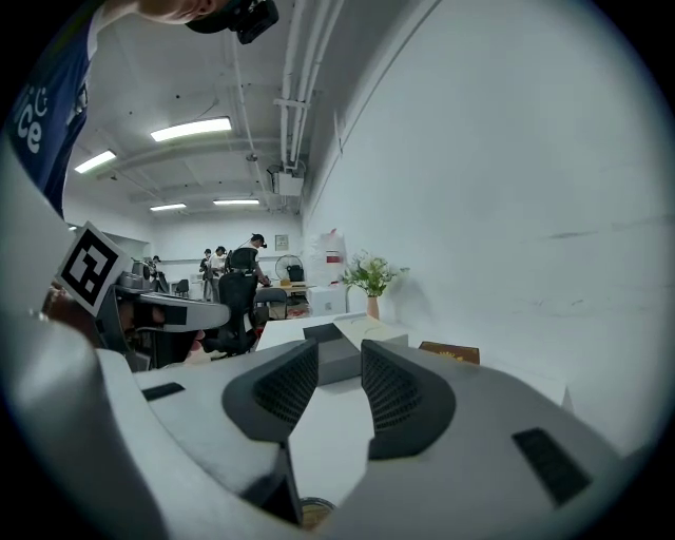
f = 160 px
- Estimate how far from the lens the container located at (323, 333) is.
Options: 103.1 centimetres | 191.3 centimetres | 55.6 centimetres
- 55.6 centimetres
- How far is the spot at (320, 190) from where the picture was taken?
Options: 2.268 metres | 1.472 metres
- 2.268 metres
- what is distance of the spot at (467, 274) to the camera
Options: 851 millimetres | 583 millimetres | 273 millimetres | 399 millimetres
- 399 millimetres
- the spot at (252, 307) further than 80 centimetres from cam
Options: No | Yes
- Yes
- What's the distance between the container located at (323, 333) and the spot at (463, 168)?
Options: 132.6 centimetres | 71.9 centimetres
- 71.9 centimetres
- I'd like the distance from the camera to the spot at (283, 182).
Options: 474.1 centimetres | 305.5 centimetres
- 305.5 centimetres
